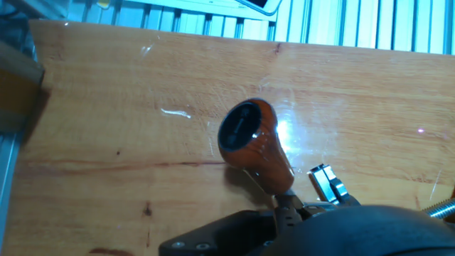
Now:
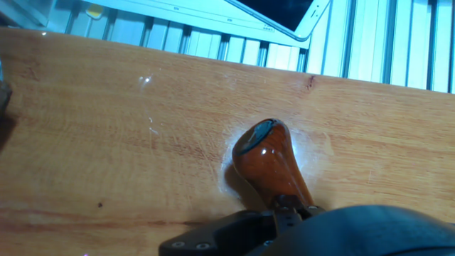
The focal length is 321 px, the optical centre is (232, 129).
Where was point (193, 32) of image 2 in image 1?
[182, 14]
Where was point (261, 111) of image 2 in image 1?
[239, 74]
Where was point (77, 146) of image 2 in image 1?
[98, 109]
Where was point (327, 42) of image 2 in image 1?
[291, 15]
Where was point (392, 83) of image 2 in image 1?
[344, 45]
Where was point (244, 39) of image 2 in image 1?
[224, 17]
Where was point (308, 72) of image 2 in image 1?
[275, 40]
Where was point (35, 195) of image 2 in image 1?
[68, 148]
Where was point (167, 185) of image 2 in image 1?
[168, 135]
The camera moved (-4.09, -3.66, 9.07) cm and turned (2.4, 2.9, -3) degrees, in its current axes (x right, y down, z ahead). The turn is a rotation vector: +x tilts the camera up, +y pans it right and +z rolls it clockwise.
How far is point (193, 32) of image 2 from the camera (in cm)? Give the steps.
In image 1: (182, 14)
Lens distortion: small
With the camera's turn undone = (182, 14) rotated by (-2.4, -2.9, 3) degrees = (172, 25)
Shift in x = 172 − 193 = -21 px
Pixels from centre = 172 − 232 = -60 px
Depth = (focal length × move right − pixels from centre × move ahead) / shift = (321 × (-4.09) − (-60) × 9.07) / (-21) = (-1312.89 − (-544.2)) / (-21) = -768.69 / (-21) = 36.6 cm
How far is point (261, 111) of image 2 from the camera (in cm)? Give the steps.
In image 1: (239, 74)
Lens distortion: small
With the camera's turn undone = (239, 74) rotated by (-2.4, -2.9, 3) degrees = (225, 88)
Shift in x = 225 − 261 = -36 px
Pixels from centre = 225 − 232 = -7 px
Depth = (focal length × move right − pixels from centre × move ahead) / shift = (321 × (-4.09) − (-7) × 9.07) / (-36) = (-1312.89 − (-63.49)) / (-36) = -1249.4 / (-36) = 34.7 cm
